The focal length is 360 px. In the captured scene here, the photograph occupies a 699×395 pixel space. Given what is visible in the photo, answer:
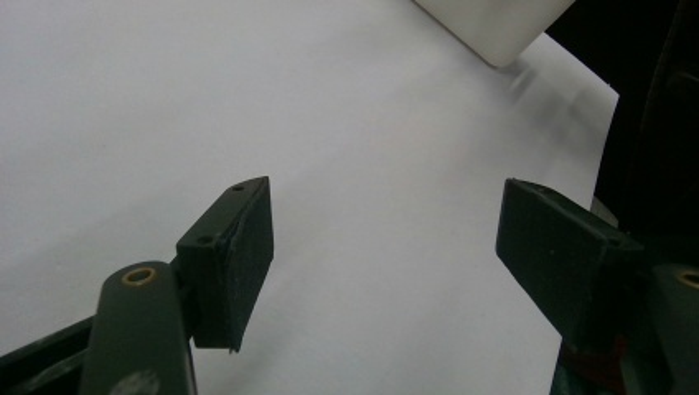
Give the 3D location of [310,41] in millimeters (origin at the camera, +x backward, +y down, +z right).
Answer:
(-272, -119, -30)

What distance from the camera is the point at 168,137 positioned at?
18.2cm

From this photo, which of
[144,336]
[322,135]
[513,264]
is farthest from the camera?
[322,135]

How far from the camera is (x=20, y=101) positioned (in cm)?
16.0

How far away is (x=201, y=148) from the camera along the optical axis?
0.610 feet

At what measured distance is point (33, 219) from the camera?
0.138m

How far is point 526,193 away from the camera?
0.309 feet

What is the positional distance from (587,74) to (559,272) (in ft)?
1.709

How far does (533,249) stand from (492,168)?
0.206m

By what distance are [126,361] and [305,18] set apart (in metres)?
0.291

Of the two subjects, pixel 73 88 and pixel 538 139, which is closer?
pixel 73 88

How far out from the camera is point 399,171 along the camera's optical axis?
23.8 centimetres

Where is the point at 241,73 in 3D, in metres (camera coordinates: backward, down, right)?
(-0.226, -0.079, -0.069)

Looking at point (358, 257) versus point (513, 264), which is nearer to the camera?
point (513, 264)

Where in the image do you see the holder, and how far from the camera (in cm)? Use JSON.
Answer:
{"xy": [495, 25], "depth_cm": 34.4}

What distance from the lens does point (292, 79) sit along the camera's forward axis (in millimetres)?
243

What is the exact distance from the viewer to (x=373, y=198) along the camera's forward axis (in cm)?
21.7

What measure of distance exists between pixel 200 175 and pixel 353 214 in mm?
84
